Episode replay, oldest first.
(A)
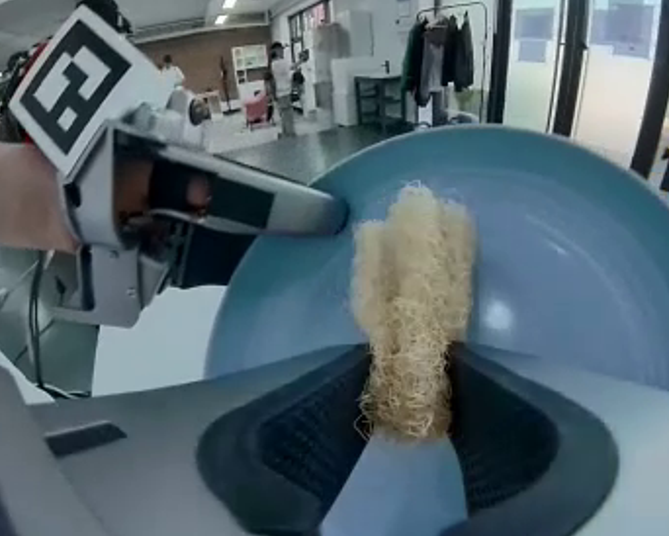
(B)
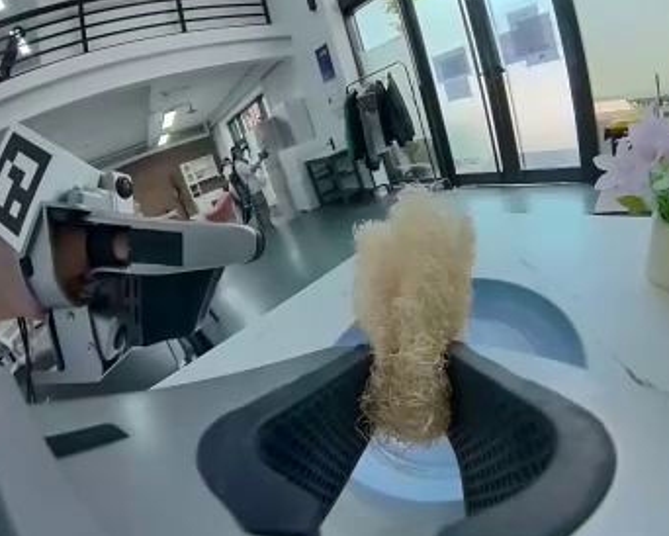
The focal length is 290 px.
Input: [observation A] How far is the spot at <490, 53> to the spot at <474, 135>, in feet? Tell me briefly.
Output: Best guess: 10.6 ft.
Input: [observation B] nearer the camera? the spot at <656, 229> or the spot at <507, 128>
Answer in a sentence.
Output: The spot at <656, 229> is closer to the camera.
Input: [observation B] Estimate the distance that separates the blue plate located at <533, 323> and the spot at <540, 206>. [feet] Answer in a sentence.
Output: I'd say 7.5 ft.
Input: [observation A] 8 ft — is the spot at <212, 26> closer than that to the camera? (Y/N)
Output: N.
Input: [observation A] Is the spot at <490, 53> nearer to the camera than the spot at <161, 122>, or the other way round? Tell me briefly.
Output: The spot at <161, 122>, it seems.
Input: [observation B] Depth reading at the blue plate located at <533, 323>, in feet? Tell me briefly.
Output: Depth: 0.9 ft.
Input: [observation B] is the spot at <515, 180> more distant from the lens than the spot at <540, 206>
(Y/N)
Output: Y.
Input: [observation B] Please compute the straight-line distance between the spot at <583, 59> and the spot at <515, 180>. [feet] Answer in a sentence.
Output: I get 4.4 ft.
